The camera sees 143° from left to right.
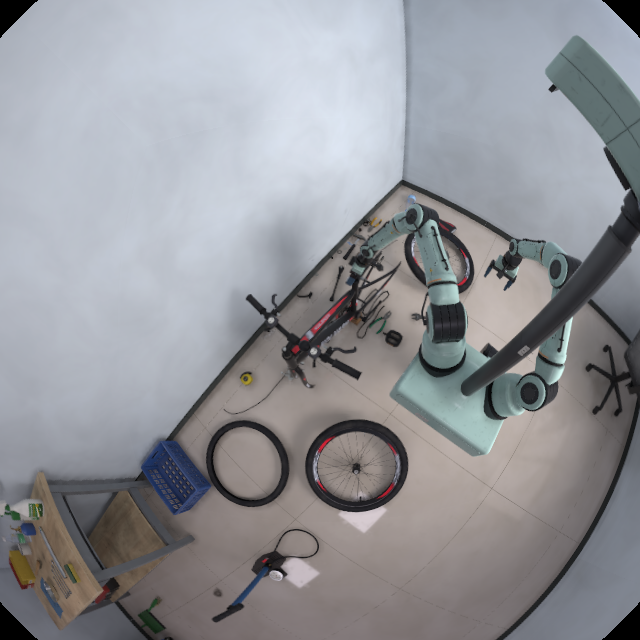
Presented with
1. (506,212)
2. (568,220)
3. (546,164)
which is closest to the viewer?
(546,164)

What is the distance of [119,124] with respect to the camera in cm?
39.5

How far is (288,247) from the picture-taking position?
1352 mm

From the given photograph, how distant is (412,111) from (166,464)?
2983mm

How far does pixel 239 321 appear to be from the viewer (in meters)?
1.383

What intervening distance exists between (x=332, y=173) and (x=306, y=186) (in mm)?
205

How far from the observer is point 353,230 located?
179.1 centimetres

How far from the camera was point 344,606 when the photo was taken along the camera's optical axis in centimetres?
83.6

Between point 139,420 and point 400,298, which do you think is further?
point 400,298

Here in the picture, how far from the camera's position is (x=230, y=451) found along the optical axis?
135.0cm

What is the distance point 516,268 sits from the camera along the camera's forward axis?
773 millimetres

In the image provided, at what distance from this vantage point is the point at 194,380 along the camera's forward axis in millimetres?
1329

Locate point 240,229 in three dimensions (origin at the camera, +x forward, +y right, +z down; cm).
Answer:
(101.7, -34.0, -38.7)

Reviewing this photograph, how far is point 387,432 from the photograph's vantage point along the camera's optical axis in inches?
45.65

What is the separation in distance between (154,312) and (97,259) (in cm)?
34.7

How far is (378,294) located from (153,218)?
1313 mm

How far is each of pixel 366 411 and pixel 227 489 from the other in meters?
0.974

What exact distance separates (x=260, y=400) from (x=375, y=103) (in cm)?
188.8

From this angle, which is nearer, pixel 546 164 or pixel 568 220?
pixel 546 164

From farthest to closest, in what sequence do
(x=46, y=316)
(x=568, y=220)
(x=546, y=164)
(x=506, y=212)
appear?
1. (x=506, y=212)
2. (x=568, y=220)
3. (x=546, y=164)
4. (x=46, y=316)

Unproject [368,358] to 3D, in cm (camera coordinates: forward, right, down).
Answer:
(145.1, 27.9, 22.1)

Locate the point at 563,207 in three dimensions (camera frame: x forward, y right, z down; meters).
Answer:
(1.014, 1.579, -0.730)
